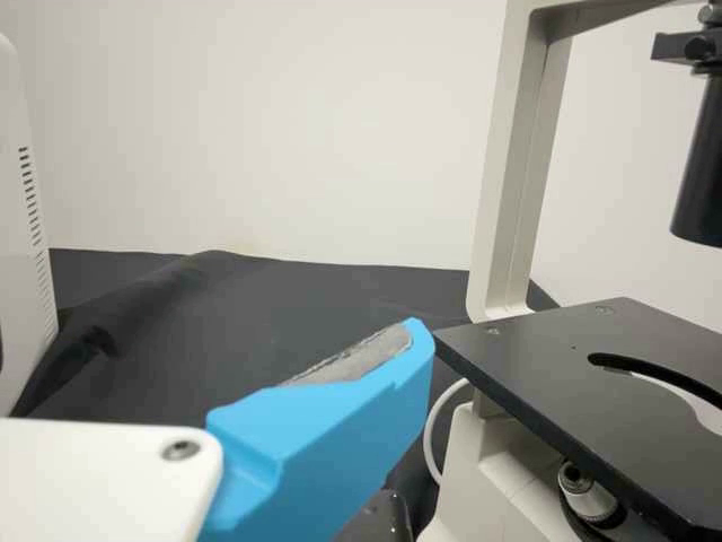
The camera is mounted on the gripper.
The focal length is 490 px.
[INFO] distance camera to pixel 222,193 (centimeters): 84.9
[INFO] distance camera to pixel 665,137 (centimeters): 71.4
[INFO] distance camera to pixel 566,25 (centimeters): 30.2
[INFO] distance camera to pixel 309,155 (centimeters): 80.4
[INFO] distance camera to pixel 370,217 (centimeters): 83.0
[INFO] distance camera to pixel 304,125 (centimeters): 78.8
